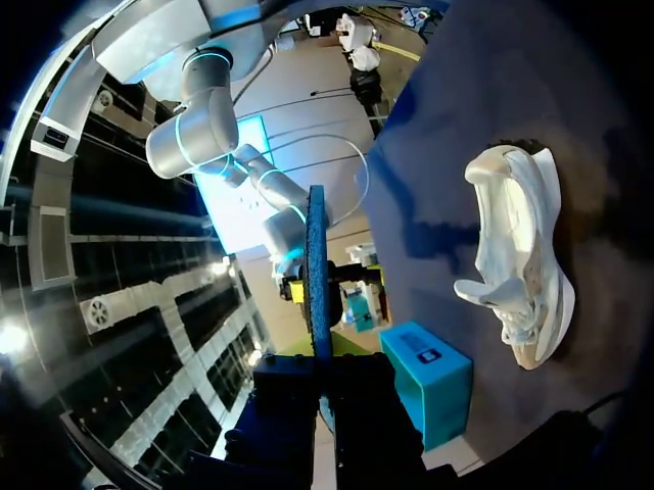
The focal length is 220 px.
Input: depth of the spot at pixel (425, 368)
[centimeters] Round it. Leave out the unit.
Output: 42
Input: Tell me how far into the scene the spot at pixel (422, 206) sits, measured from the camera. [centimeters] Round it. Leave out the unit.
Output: 49
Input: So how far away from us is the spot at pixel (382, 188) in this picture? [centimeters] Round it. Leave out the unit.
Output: 73
